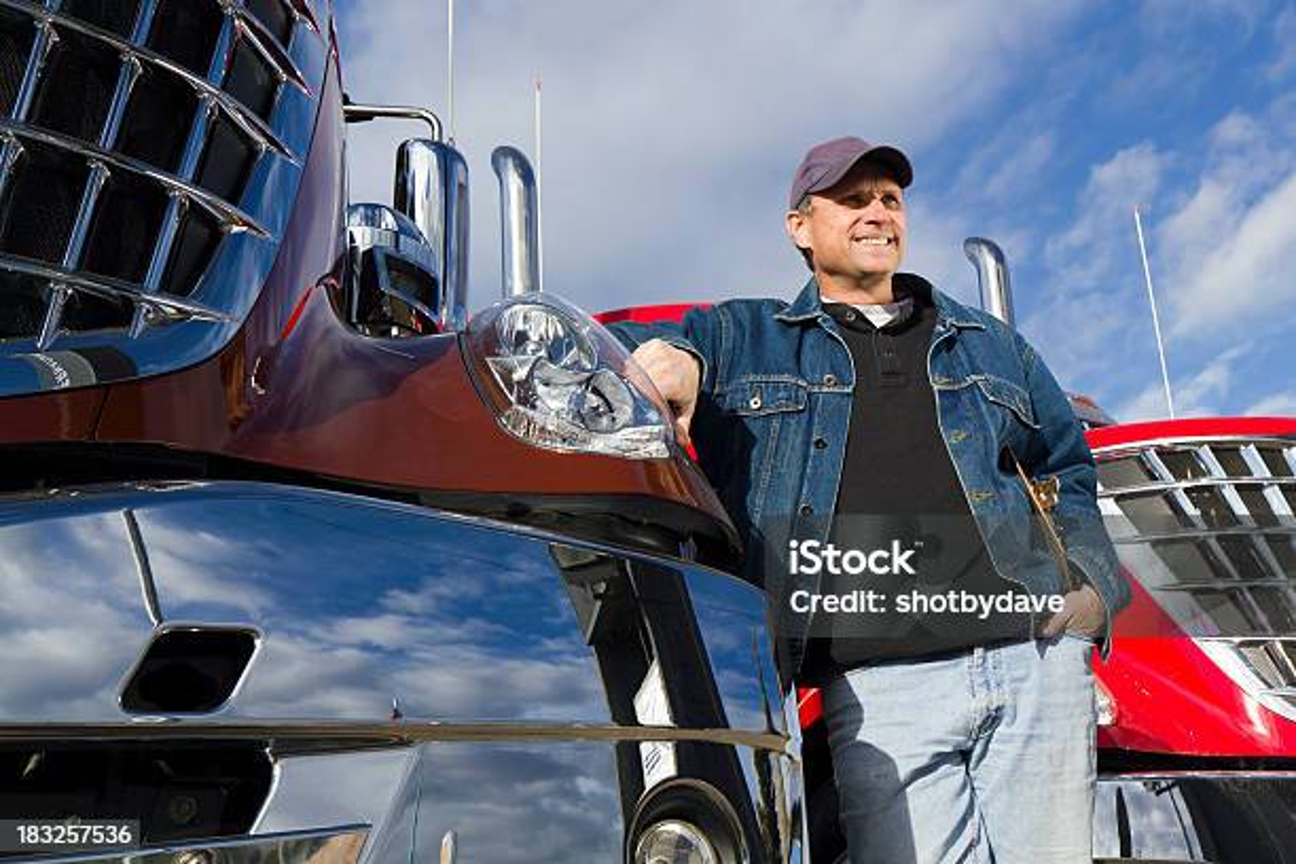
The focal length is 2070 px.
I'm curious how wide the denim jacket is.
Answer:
0.71 m.
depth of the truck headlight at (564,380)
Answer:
2.85 m.
